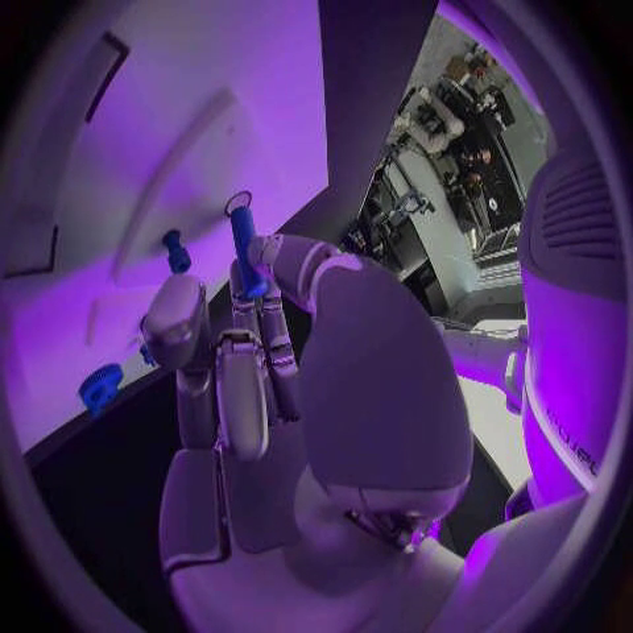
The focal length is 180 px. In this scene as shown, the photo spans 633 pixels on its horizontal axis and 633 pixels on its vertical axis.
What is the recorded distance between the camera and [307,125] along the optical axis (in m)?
0.098

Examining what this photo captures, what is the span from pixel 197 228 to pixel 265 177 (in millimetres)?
58

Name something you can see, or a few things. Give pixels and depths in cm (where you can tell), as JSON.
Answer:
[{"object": "board", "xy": [199, 119]}, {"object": "gear", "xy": [99, 385]}, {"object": "slim blue pin", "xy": [245, 257]}, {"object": "short blue peg", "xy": [174, 249], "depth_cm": 8.4}]

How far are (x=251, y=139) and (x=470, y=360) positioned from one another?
48.3cm

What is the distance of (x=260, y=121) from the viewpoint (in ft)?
0.241

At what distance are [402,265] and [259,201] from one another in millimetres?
1449

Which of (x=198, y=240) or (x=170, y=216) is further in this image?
(x=198, y=240)

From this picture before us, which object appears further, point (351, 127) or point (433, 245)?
point (433, 245)

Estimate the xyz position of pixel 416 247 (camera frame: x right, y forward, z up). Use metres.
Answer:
(0.876, 1.322, 0.460)

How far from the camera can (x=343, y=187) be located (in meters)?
0.244

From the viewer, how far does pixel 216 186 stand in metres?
0.086

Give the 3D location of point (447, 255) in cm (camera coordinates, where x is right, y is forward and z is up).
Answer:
(217.4, 232.5, 77.1)

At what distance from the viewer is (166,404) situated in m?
0.316

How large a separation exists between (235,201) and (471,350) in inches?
18.82

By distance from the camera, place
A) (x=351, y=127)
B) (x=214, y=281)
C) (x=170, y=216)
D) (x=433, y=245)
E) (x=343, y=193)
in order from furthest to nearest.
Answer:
1. (x=433, y=245)
2. (x=343, y=193)
3. (x=214, y=281)
4. (x=351, y=127)
5. (x=170, y=216)

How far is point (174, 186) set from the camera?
63 millimetres

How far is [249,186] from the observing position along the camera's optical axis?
0.364 feet

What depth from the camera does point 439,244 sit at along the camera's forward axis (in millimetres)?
2313
